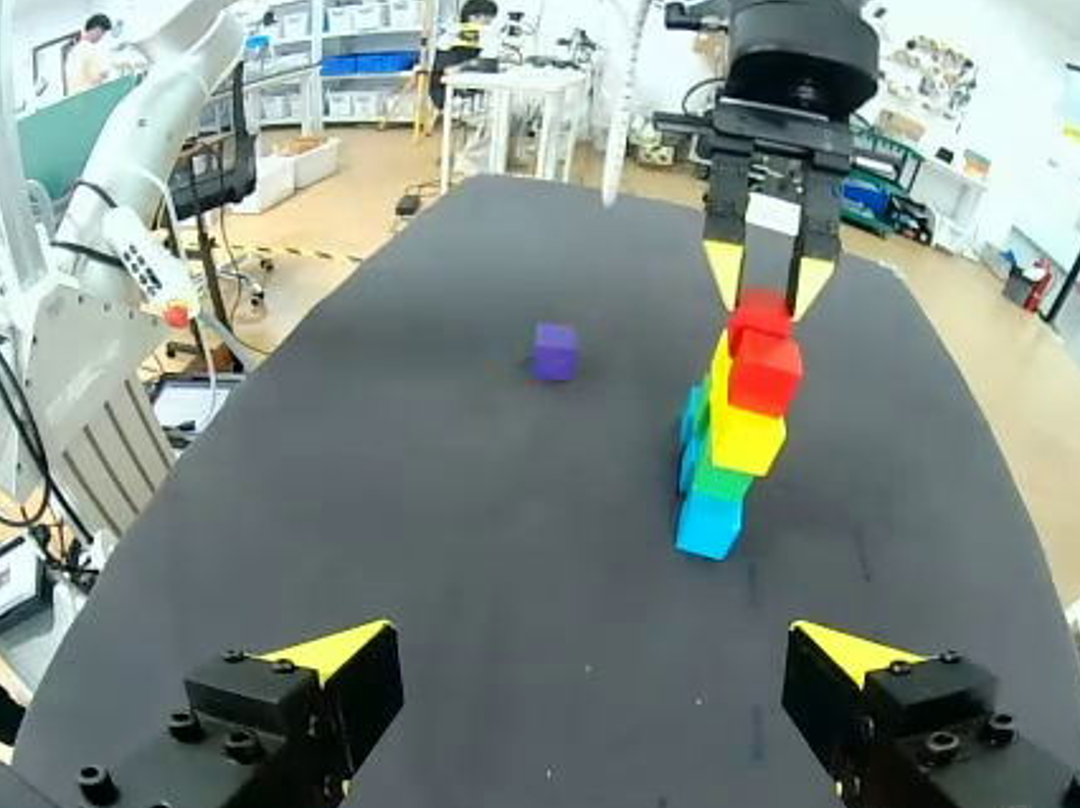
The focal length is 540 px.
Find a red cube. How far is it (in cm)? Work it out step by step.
Position in the image: (766, 371)
Edge pixels: (732, 364), (801, 384)
Size in pixels = sqrt((801 - 732)^2 + (384 - 364)^2) = 72 px
Physical size ≈ 3.5 cm
Distance = focal length * physical size / size in pixels = 540 * 3.5 / 72 = 26.2 cm
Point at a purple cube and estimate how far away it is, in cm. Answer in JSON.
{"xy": [553, 340], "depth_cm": 38.4}
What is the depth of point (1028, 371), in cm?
242.7
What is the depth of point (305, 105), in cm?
328.5
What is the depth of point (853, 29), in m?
0.16
